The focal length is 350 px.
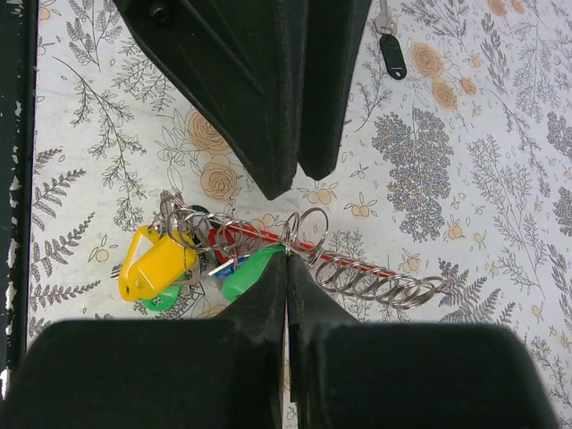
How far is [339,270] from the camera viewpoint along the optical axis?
0.849 ft

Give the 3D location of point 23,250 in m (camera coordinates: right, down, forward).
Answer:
(-0.154, 0.019, 0.201)

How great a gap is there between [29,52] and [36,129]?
0.180ft

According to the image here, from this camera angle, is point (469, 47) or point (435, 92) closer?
point (435, 92)

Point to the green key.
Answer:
[251, 273]

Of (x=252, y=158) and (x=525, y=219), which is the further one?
(x=525, y=219)

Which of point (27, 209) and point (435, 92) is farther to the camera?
point (435, 92)

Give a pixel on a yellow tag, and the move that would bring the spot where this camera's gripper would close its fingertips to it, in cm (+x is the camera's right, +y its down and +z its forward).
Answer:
(156,261), offset (-7.2, 0.5, 4.3)

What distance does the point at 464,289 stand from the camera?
29.9cm

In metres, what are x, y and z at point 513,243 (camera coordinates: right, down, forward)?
(0.214, 0.024, 0.331)

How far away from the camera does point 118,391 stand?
3.0 centimetres

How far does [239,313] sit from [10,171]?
20.5cm

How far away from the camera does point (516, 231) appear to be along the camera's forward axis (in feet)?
1.10

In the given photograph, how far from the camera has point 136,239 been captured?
0.668ft

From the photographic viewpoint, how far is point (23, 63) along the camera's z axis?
224mm

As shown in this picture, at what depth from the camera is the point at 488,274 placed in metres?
0.31

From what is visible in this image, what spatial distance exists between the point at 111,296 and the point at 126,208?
2.18 inches

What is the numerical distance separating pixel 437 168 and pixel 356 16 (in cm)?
23.1

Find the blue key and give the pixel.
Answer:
(225, 264)

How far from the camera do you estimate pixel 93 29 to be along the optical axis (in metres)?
0.24
